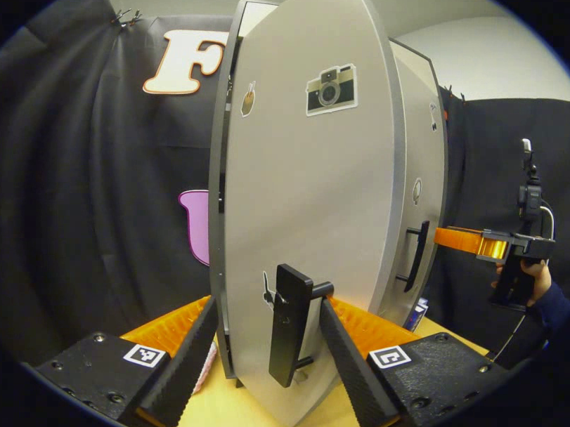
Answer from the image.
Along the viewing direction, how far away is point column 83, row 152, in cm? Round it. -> The camera is 40 centimetres from point column 83, row 152.
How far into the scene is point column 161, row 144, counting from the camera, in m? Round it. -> 0.52 metres, roughly.
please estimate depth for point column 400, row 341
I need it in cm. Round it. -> Approximately 8 centimetres.
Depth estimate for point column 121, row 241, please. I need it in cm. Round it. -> About 55 centimetres.
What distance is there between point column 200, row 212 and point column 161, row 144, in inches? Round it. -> I'd say 10 inches.
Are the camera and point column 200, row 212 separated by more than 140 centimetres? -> No.
